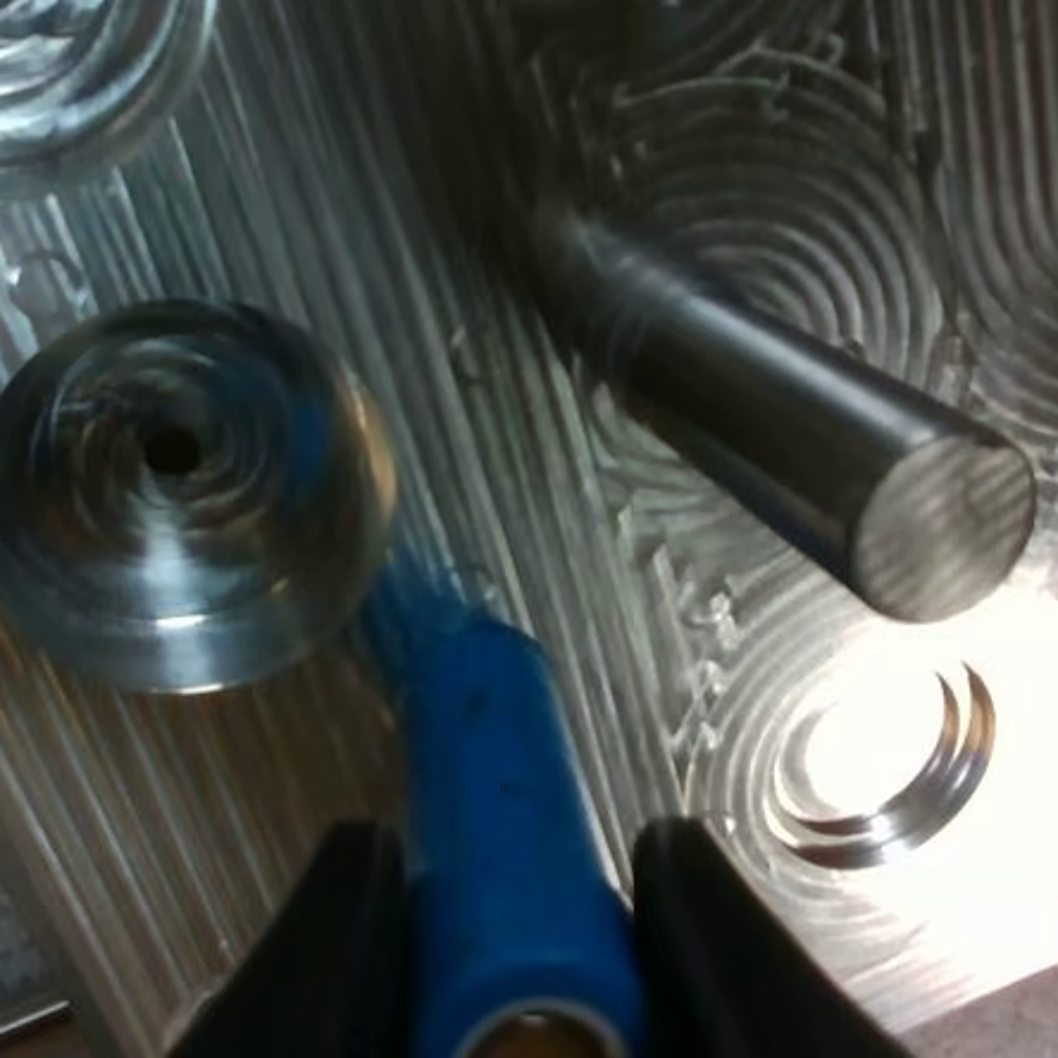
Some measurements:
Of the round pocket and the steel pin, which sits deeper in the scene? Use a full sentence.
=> Depth comparison of the round pocket and the steel pin: the farther is the round pocket.
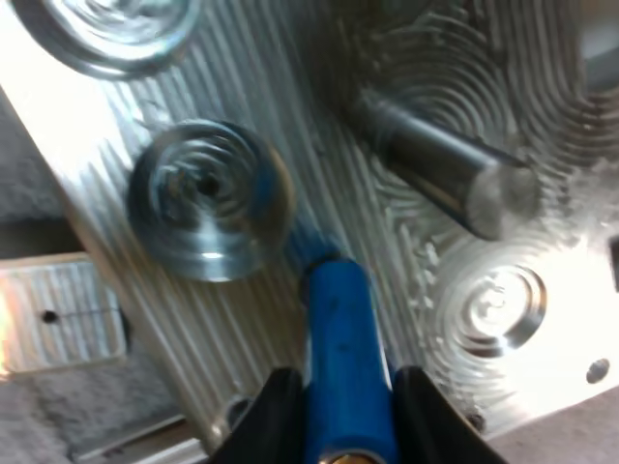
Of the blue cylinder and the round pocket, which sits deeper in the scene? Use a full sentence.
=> Depth comparison of the blue cylinder and the round pocket: the farther is the round pocket.
